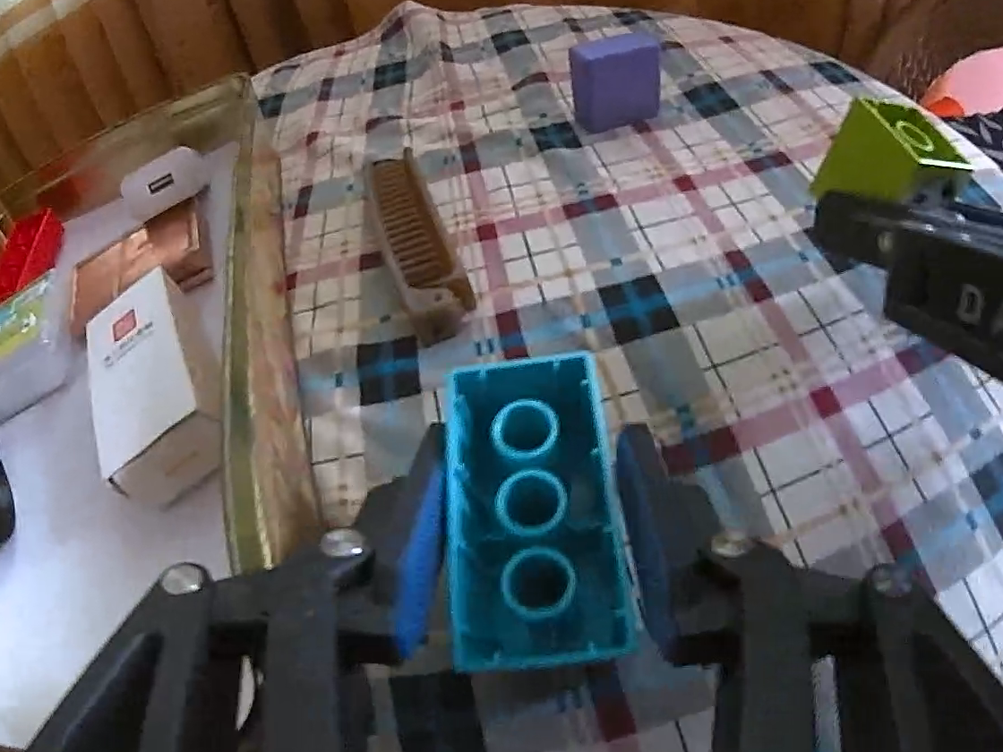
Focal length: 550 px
Suppose a robot must pull the gold metal tray at <272, 508>, not push it, so it ends up further off-centre in the image. Which side of the gold metal tray at <272, 508> should the gripper hold, left or right?
Answer: left
If a marble started at the gold metal tray at <272, 508> and rolled straight toward the left edge of the photo, would it cross the photo's centre line?
Answer: no
If this shot were printed on clear film and looked at from the front, would the brown plastic comb at <436, 293> appear on the left or right of the purple block at <615, 71>?
Answer: left
If the purple block at <615, 71> is going to bump into the brown plastic comb at <436, 293> by moving sideways, it has to move which way in the picture, right or left?
Answer: left
